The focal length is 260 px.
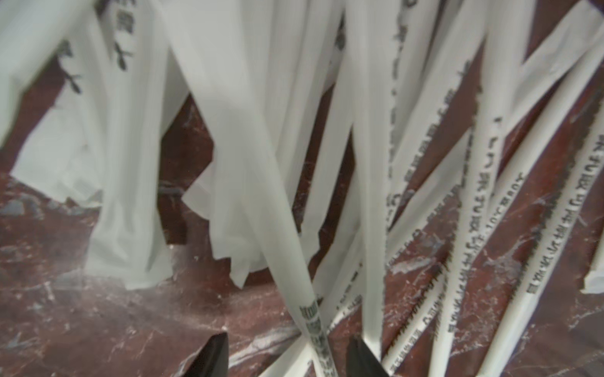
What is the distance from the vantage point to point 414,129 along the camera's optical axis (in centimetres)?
8.2

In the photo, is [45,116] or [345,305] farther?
[345,305]

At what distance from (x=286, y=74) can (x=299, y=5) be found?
0.58 inches

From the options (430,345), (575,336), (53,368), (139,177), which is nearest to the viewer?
(139,177)

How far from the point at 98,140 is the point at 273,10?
5.6 centimetres

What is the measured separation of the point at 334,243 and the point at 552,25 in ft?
0.34

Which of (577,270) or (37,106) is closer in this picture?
(37,106)

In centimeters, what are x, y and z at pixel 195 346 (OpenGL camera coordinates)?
(-4.6, -6.3, -10.5)

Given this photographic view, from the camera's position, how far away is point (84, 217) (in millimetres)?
79

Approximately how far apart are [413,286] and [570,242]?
9.0cm

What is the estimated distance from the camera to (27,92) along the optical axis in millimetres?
66

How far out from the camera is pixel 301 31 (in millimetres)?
68

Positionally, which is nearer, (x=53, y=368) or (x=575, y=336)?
(x=53, y=368)

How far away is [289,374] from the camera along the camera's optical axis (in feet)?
0.37

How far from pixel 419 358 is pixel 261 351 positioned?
0.09 meters

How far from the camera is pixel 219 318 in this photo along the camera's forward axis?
10.4 cm

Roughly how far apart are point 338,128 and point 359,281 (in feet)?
0.21

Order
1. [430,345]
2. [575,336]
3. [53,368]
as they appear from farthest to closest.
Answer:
[575,336]
[430,345]
[53,368]

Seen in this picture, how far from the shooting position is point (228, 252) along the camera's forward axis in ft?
0.27

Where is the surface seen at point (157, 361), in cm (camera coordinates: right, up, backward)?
(-6.2, -6.9, -10.3)

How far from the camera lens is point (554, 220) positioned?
0.416ft

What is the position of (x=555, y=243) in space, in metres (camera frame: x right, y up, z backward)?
(0.117, -0.024, -0.127)

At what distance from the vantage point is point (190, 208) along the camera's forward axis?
0.09m
